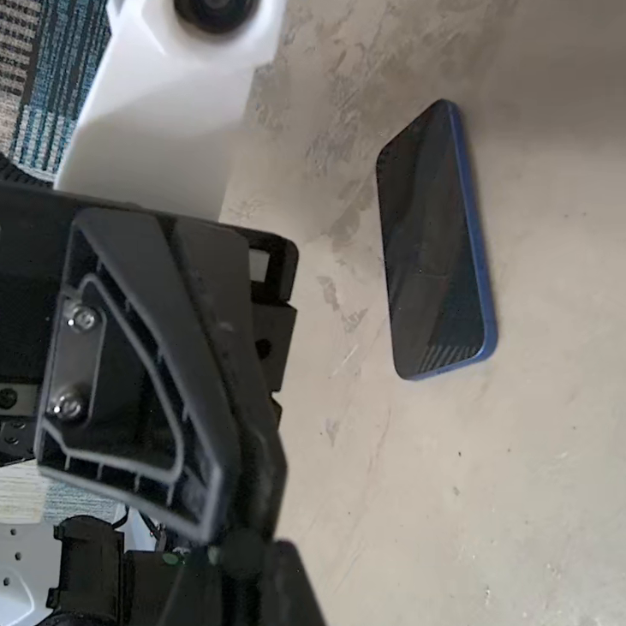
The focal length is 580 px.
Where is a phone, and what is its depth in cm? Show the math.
Location: (440, 307)
Edge pixels: (411, 124), (449, 370)
Size in the image = √((449 − 411)² + (370 − 124)²) = 249 px
True size ≈ 15.0 cm
Distance from the camera = focal length × true size ÷ size in the image = 580 × 15.0 ÷ 249 = 34.9 cm
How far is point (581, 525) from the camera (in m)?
0.236
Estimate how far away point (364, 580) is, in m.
0.346
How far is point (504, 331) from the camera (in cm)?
29.0
